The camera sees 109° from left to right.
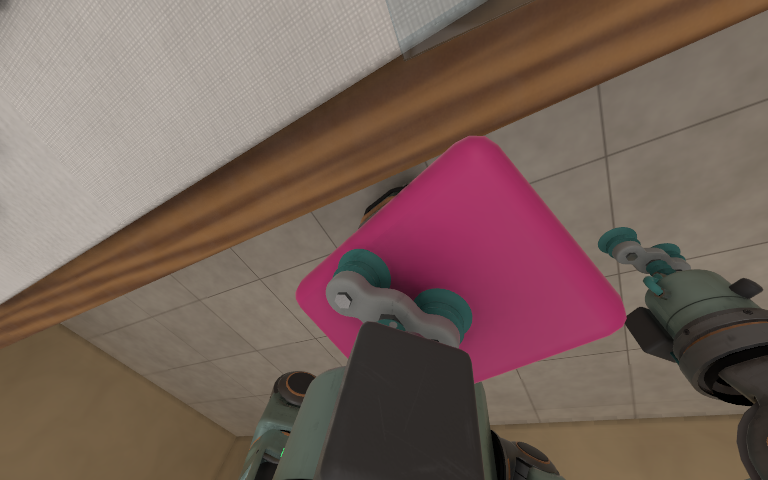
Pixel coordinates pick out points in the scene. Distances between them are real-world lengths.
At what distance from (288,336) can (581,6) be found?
2147mm

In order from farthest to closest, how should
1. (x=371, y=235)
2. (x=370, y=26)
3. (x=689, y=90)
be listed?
(x=689, y=90) > (x=370, y=26) > (x=371, y=235)

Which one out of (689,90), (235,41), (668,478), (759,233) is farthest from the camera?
(668,478)

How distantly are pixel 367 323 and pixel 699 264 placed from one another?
1754 millimetres

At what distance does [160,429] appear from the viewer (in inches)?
111.33

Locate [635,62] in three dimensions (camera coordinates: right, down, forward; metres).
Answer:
(0.284, -0.201, 0.310)

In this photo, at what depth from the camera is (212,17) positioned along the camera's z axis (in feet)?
1.004

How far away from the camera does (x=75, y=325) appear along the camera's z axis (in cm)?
242.6

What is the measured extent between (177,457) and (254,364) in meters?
1.732

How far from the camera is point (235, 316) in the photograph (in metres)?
1.954

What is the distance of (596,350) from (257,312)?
2.115m

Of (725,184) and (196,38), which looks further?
(725,184)

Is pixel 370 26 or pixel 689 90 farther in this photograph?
pixel 689 90

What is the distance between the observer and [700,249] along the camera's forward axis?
1140 millimetres

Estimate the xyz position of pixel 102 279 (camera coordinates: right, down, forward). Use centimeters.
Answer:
(-73.9, 10.4, 72.0)

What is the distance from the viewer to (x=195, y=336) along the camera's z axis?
220.3 cm

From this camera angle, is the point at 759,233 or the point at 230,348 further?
the point at 230,348

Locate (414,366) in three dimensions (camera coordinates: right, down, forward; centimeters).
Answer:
(0.7, 3.1, 6.7)

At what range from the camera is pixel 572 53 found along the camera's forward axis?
31.3 centimetres

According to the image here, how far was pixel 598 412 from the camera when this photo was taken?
75.51 inches

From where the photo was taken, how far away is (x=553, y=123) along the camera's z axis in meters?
0.966

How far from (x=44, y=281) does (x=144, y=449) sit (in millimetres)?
3045

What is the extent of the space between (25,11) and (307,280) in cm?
51.4
